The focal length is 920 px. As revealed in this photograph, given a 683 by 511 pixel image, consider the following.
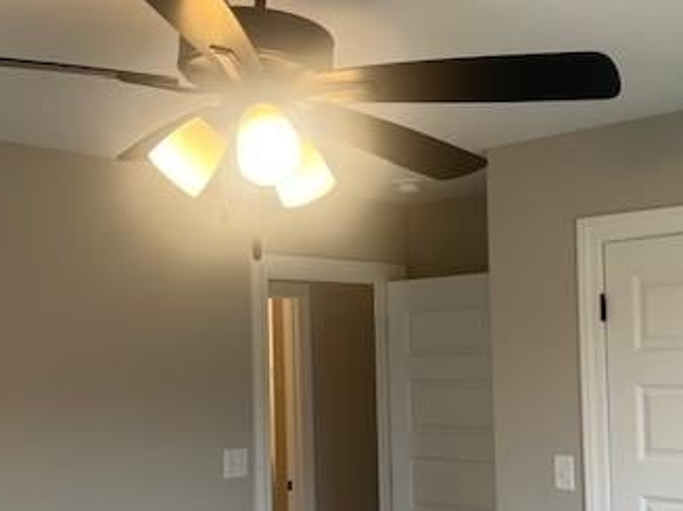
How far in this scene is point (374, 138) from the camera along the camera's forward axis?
1898 millimetres

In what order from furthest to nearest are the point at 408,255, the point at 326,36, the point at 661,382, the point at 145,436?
1. the point at 408,255
2. the point at 145,436
3. the point at 661,382
4. the point at 326,36

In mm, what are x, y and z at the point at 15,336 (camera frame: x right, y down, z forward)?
(-1044, 266, 3018)

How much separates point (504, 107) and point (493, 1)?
0.81 m

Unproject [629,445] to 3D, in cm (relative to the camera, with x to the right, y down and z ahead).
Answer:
(91, 60, 283)

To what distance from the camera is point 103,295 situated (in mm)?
3242

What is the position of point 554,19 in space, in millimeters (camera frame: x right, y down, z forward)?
(468, -515, 2050)

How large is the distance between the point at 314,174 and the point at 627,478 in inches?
66.5

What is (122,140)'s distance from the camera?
10.2ft

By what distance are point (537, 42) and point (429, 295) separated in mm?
1980

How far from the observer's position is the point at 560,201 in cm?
307

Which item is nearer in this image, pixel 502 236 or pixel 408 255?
pixel 502 236

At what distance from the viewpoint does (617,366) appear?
288 cm

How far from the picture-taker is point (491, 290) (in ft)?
10.5

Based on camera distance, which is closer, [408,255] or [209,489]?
[209,489]

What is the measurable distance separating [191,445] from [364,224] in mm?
1422

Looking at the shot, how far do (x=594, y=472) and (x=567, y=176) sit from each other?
977mm

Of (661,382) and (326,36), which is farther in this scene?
(661,382)

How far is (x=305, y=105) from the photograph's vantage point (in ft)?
5.62

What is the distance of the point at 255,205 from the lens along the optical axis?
3.87m

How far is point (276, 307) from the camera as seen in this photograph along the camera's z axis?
19.2ft

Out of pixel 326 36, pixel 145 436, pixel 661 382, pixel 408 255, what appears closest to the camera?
pixel 326 36

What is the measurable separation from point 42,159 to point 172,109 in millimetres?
662
